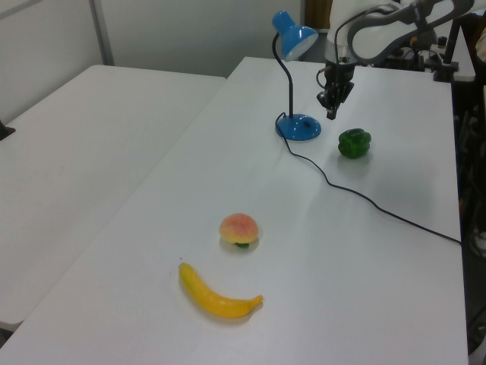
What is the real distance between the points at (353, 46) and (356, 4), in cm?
11.1
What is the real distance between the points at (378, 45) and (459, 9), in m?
0.161
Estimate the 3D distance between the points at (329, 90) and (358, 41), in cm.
21.4
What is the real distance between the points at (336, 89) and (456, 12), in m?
0.364
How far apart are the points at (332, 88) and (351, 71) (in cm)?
6.4
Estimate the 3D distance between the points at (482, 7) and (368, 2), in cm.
23.9
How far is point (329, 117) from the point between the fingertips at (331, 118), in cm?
1.9
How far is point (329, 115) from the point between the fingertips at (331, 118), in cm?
2.3
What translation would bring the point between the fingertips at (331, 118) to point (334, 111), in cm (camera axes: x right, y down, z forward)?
0.3, -1.5, -2.8
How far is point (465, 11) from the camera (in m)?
0.889
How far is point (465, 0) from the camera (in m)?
0.876
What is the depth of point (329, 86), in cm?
118.7
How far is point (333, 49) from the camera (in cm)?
112.0
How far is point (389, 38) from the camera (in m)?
0.959
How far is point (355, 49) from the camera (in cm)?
100.4
